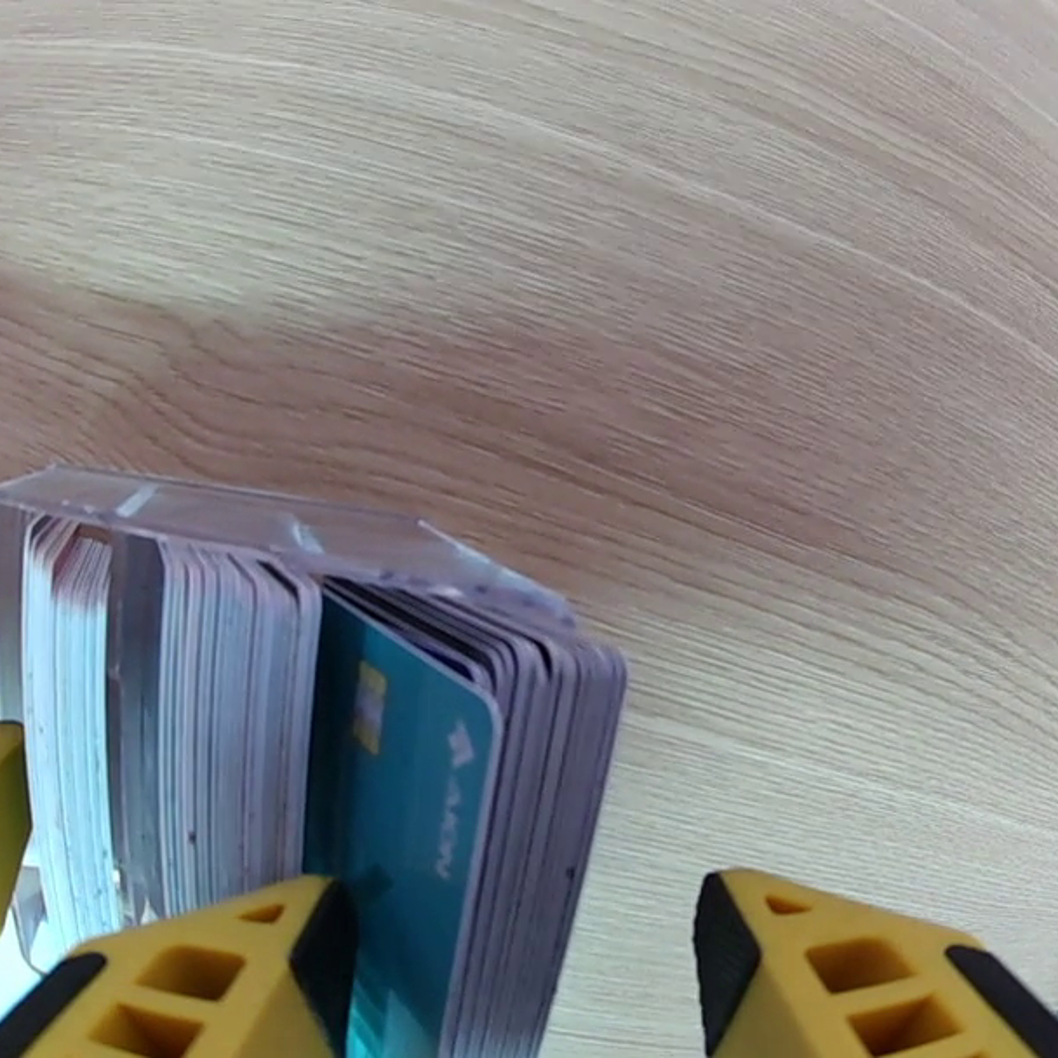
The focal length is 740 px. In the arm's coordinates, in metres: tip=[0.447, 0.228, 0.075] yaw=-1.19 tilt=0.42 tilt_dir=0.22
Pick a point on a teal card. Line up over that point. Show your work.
Teal card: pixel (408, 736)
Where the gripper would land: (532, 910)
Gap right in the image ≈ -0.015 m
Gap up in the image ≈ 0.027 m
Image right, in the arm's axes = (cos(yaw), sin(yaw)) = (cos(-1.19), sin(-1.19)) = (0.372, -0.928)
Image up, in the arm's axes = (-sin(yaw), cos(yaw)) = (0.928, 0.372)
Move = gap right × image right + gap up × image up = -0.015 × (0.372, -0.928) + 0.027 × (0.928, 0.372) = (0.019, 0.024) m
Goal = tip + move = (0.447, 0.228) + (0.019, 0.024) = (0.466, 0.252) m
Length of the move = √(0.019² + 0.024²) = 0.031 m
Already lined up (within 0.02 m)? 0.031 ≥ 0.02, so no
